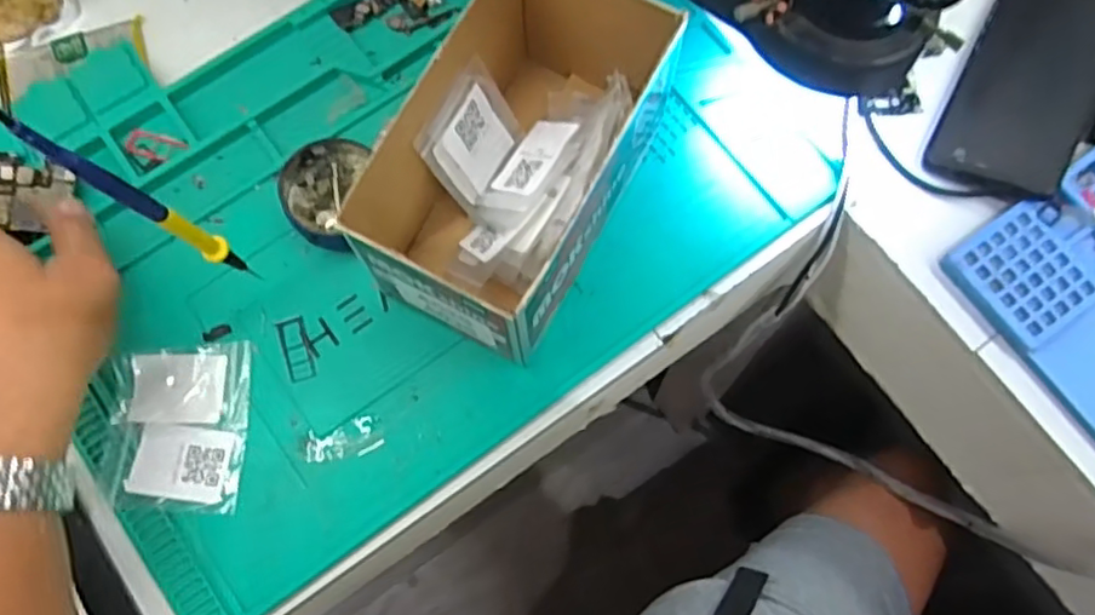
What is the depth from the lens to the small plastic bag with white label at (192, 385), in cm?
41.3
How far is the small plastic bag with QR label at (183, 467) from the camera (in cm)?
40.1
